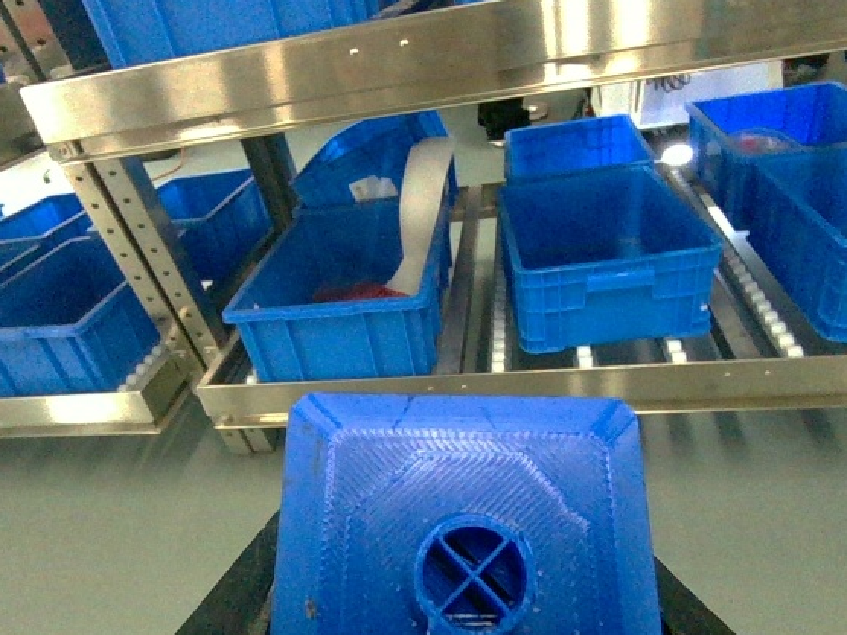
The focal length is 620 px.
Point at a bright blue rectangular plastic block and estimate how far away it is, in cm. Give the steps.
Pixel: (466, 559)
Opposite edges: (278, 560), (652, 560)
Apparent size = 652 - 278 = 374 px
Real size ≈ 4.2 cm
Distance = focal length · real size / apparent size = 620 · 4.2 / 374 = 7.0 cm
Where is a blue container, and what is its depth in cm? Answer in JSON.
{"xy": [63, 329], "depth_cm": 114.9}
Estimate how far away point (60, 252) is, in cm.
157.6
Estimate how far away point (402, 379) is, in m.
1.071
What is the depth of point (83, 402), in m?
1.228
